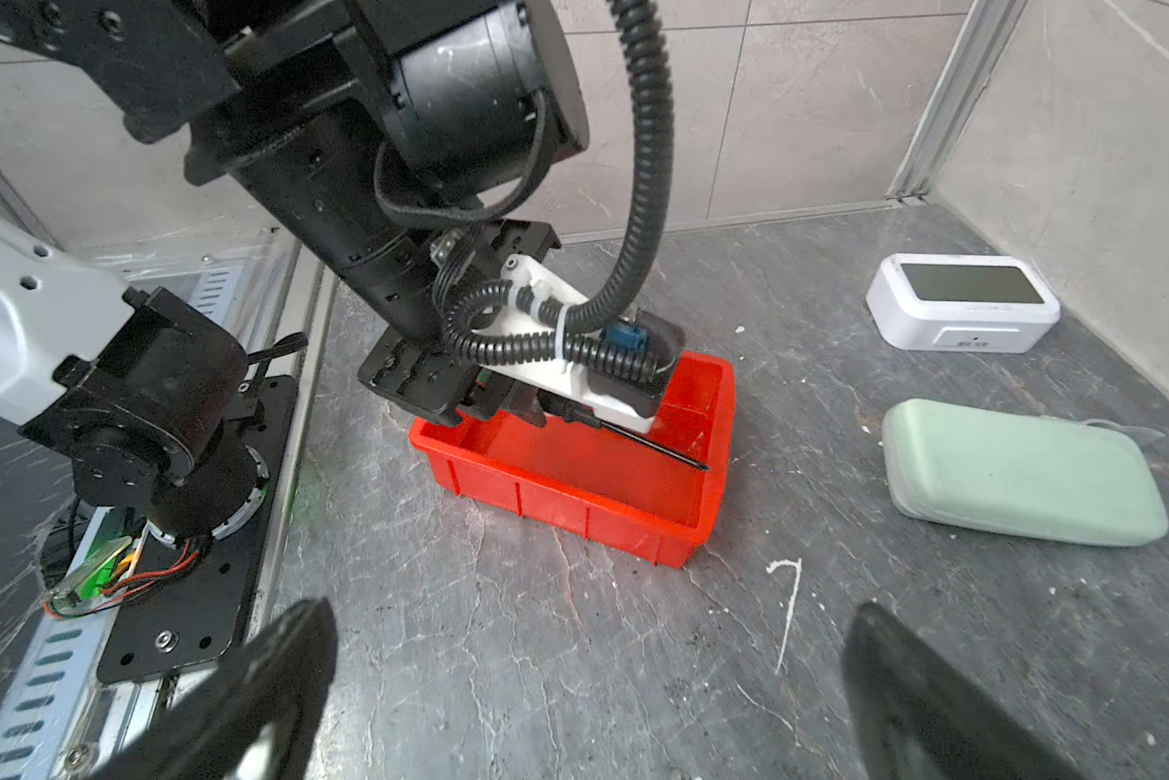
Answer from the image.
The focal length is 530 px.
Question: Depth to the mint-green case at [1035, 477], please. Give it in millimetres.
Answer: 345 millimetres

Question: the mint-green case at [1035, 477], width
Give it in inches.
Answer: 3.1 inches

